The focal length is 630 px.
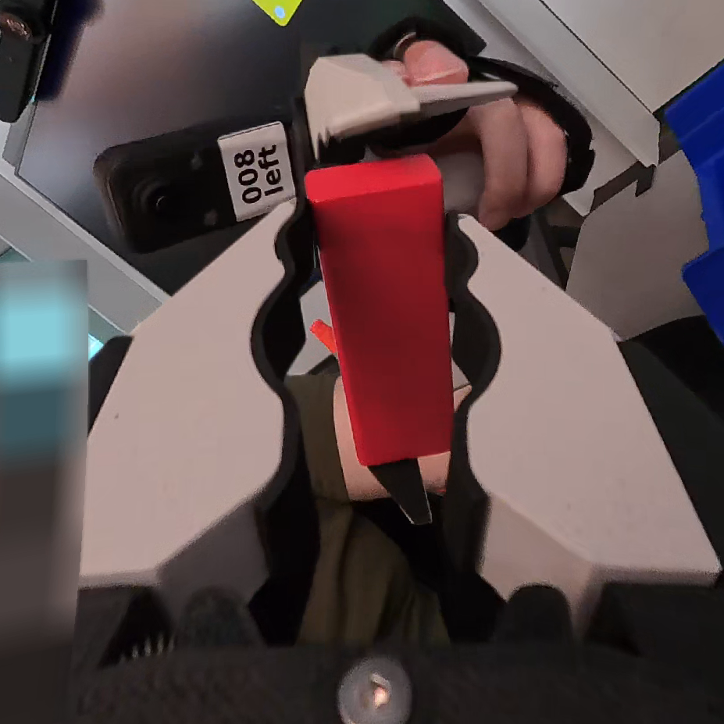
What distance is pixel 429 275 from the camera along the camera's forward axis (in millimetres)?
147

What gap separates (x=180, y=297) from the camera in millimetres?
102

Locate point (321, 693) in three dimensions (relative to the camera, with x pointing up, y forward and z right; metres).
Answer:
(-0.026, 0.056, -0.003)

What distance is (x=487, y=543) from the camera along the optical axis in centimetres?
7.6

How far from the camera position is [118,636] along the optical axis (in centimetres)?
6.4

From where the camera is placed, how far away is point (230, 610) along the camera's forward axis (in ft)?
0.212

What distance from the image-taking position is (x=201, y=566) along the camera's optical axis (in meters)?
0.070

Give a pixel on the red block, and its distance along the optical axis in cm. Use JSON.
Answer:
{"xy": [386, 313], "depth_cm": 15.3}

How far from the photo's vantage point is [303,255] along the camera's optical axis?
127mm

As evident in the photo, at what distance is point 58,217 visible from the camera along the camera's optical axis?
459.3 cm
